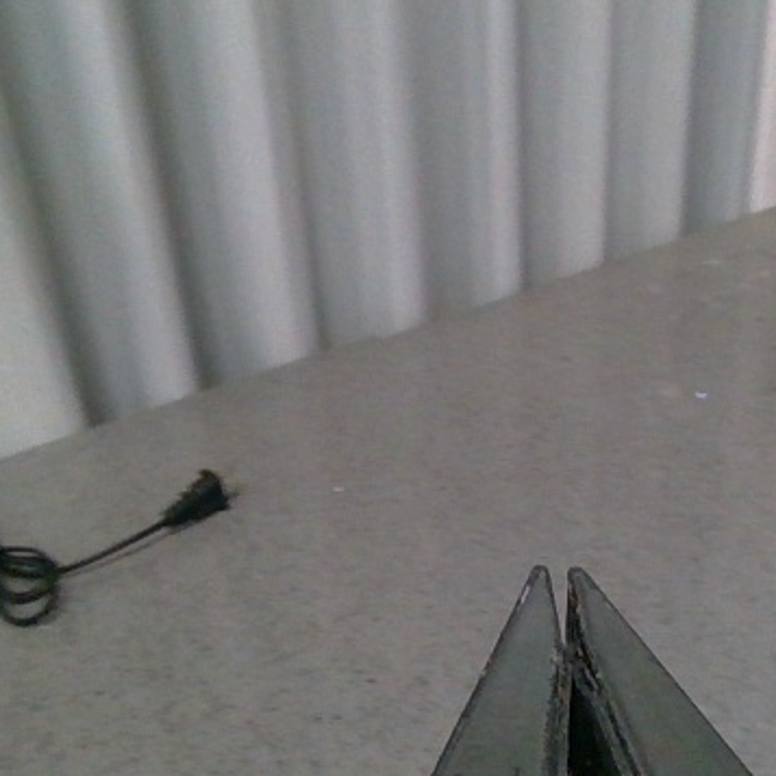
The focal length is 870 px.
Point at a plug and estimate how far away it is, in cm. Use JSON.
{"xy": [205, 496], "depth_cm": 54.1}
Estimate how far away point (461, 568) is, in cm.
49.2
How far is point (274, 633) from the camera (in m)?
0.445
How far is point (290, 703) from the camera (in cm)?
40.0
